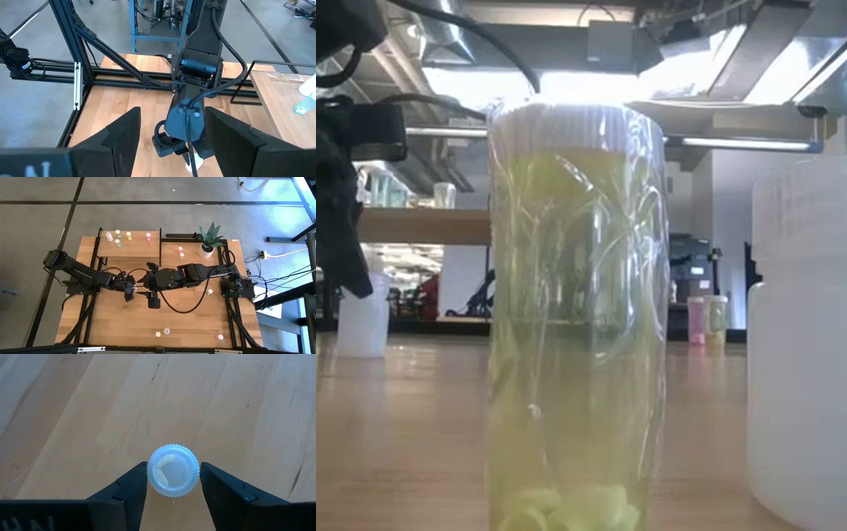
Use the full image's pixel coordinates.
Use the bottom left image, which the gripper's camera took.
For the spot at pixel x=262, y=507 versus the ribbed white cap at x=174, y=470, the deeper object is the ribbed white cap at x=174, y=470.
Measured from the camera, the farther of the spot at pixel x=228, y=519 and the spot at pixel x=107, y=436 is the spot at pixel x=107, y=436.
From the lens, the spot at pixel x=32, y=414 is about 0.17m away.
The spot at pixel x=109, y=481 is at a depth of 0.15m.
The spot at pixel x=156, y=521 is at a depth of 0.15m.
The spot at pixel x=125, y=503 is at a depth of 0.06m.
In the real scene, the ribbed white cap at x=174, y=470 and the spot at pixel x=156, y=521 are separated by 0.07m, point to point.
